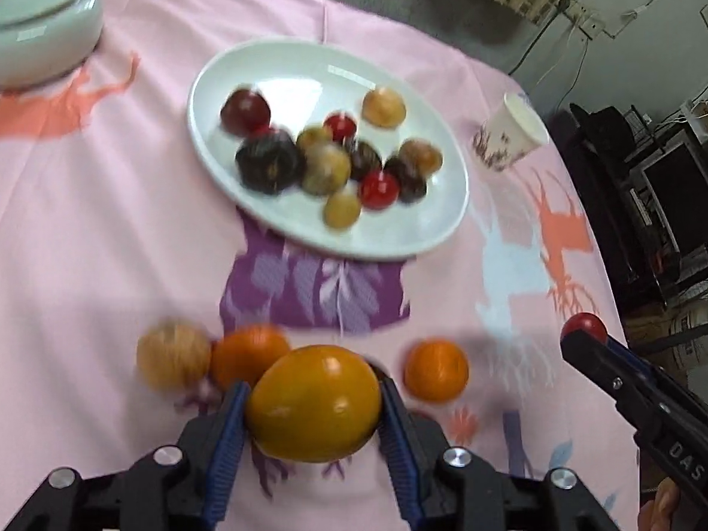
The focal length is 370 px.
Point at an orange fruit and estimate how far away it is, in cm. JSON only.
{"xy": [315, 401], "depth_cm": 9.7}
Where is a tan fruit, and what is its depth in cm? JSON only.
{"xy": [174, 355], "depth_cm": 17.4}
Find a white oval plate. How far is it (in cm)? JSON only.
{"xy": [407, 231], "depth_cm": 28.9}
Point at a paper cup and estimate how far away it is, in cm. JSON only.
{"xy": [515, 132], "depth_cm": 31.7}
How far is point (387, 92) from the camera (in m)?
0.315
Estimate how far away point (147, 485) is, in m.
0.063
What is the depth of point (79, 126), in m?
0.229
